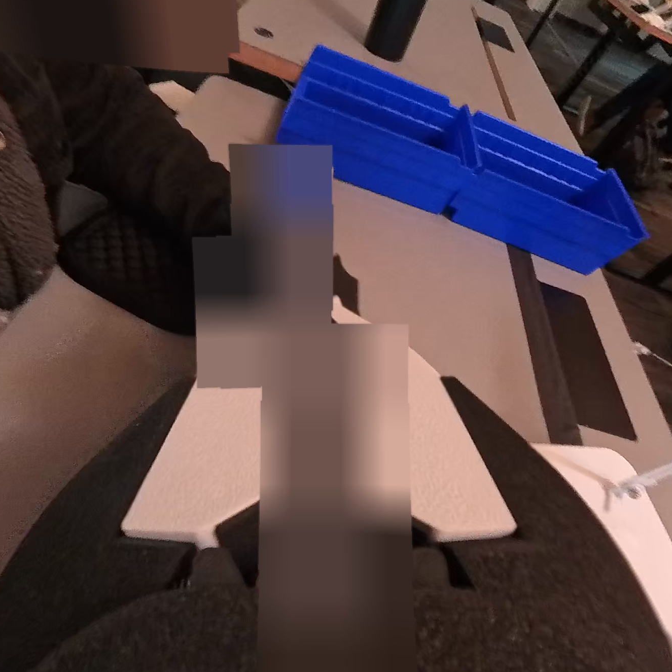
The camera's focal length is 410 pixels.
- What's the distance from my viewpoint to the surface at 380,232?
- about 60.2 centimetres
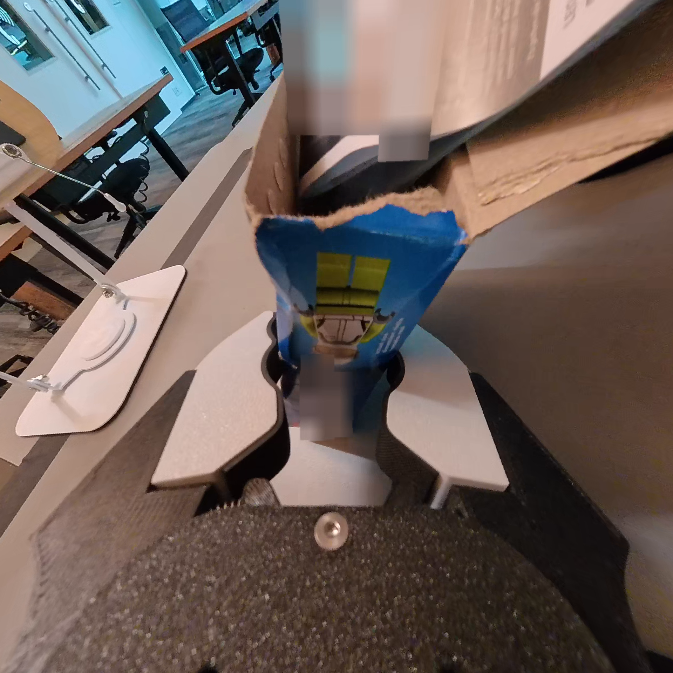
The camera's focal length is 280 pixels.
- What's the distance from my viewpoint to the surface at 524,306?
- about 19.0 centimetres
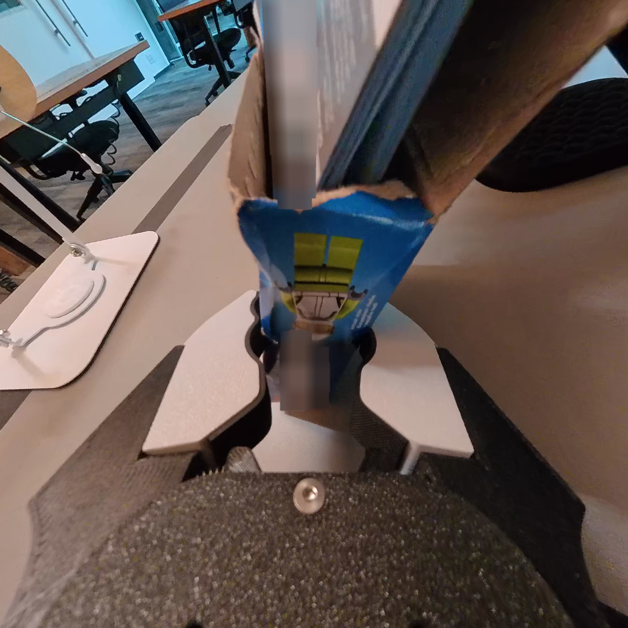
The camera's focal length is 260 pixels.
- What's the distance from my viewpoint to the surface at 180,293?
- about 29.2 centimetres
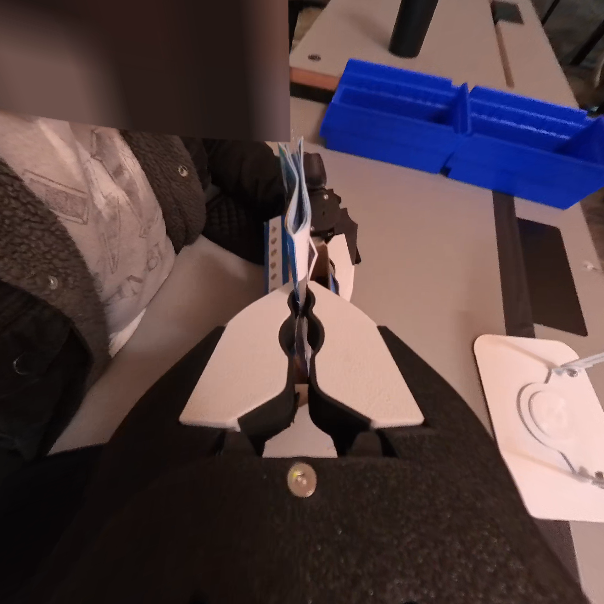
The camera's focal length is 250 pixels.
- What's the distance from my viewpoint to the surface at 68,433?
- about 30.5 centimetres
